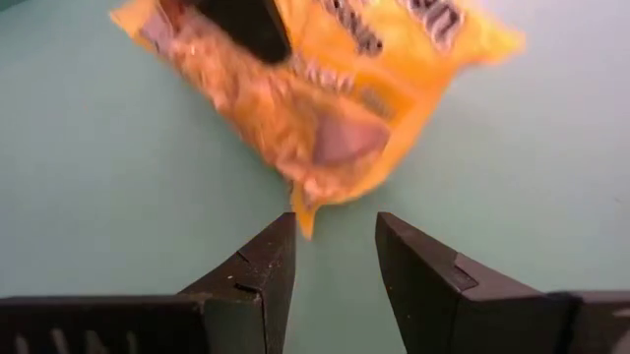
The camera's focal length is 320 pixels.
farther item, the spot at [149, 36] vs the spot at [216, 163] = the spot at [216, 163]
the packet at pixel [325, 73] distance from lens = 125 mm
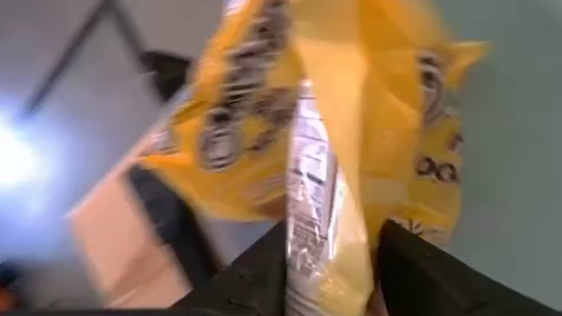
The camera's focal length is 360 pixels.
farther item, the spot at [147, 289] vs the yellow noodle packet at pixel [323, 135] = the spot at [147, 289]
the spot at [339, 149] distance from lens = 84 mm
